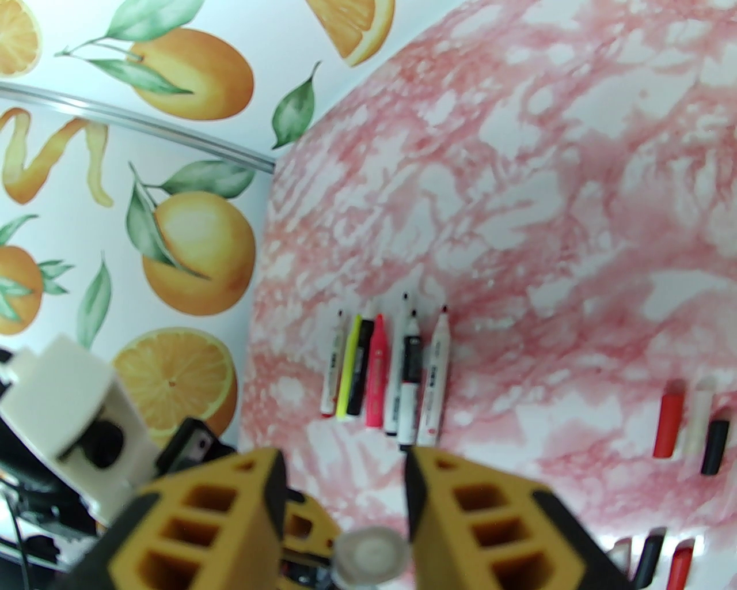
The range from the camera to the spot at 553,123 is 265 millimeters.
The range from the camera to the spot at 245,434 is 657 millimeters.
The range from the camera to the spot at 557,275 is 246 millimeters.
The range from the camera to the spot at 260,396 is 627 millimeters.
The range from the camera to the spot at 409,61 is 468 millimeters.
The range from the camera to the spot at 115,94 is 639 millimeters.
